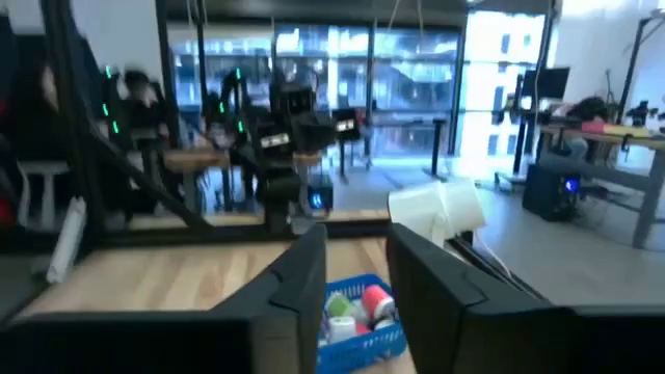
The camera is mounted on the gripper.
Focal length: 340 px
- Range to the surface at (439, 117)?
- That's 442.2 centimetres.
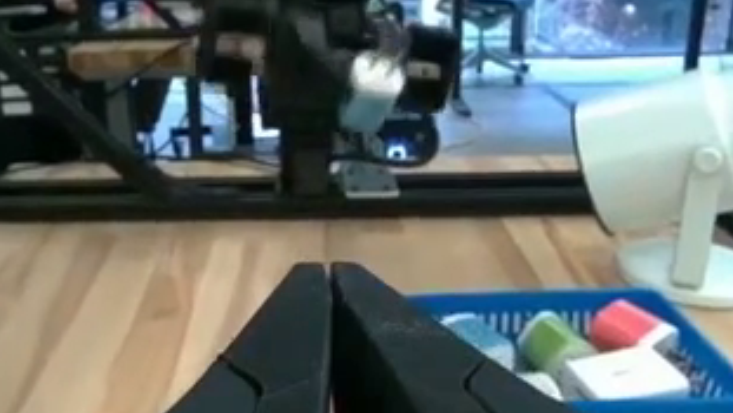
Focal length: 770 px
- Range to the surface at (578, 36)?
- That's 428.3 centimetres.
